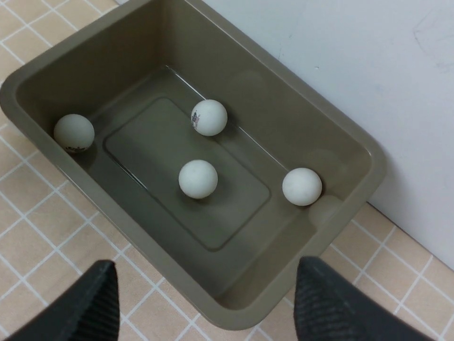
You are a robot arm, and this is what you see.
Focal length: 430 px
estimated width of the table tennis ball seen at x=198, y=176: 0.04 meters
